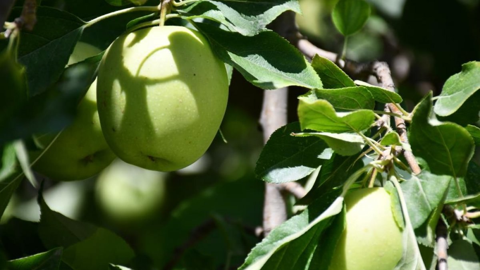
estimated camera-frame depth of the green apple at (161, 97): 48.9 centimeters
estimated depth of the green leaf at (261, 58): 52.9 centimeters
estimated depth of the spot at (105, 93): 50.0 centimeters
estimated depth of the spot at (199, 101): 49.7 centimeters
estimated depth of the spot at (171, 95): 49.0 centimeters
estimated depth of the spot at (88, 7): 58.2 centimeters
